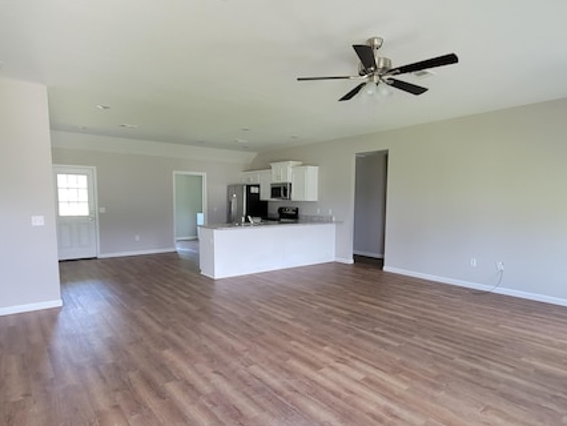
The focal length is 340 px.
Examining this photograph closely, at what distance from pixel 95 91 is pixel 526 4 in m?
4.42

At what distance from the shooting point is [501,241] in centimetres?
495

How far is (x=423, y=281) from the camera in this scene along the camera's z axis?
5702mm

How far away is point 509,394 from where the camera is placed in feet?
7.72

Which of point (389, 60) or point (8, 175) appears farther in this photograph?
point (8, 175)

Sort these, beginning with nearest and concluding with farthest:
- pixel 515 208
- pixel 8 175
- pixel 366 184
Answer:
pixel 8 175 < pixel 515 208 < pixel 366 184

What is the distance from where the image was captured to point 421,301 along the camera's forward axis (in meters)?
4.56

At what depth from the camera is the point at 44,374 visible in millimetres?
2644

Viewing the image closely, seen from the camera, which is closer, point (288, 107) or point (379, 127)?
point (288, 107)

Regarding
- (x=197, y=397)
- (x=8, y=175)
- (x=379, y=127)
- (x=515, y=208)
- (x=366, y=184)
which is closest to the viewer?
(x=197, y=397)

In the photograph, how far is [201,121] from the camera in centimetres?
596

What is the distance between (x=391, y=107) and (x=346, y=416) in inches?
161

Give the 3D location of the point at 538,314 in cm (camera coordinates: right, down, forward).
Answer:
(311, 125, 403)

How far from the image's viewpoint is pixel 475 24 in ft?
8.57

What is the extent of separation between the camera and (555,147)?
14.5 feet

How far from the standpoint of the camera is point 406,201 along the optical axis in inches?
243

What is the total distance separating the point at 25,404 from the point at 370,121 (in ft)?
18.3

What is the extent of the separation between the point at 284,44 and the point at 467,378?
10.2 ft

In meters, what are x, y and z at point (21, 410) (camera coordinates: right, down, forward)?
(-1.68, 1.28, 2.18)

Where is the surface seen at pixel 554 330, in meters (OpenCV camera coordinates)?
(2.91, 1.27, 3.53)

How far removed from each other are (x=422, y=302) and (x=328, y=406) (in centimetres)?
278

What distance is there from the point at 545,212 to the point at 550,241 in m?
0.40

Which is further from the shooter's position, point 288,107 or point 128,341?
point 288,107
